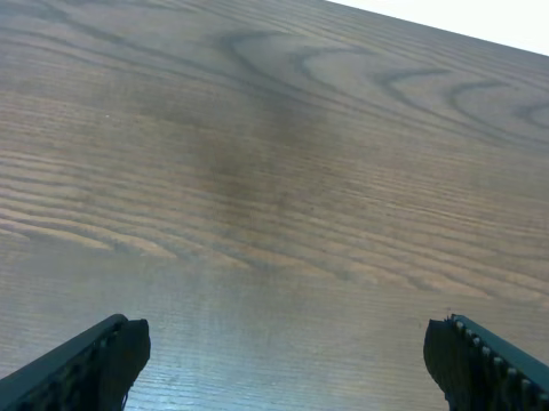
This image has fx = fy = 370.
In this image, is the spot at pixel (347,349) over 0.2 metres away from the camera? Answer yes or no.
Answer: Yes.
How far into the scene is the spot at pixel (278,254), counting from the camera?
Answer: It's 0.379 metres away.
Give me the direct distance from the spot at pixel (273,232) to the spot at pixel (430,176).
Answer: About 0.199 metres, straight-line.
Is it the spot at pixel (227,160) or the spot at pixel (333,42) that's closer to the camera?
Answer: The spot at pixel (227,160), I think.
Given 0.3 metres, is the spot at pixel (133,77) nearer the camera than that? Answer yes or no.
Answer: No.
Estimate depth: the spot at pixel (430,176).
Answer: That's 0.430 metres.
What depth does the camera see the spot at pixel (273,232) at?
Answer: I'd estimate 0.384 metres.
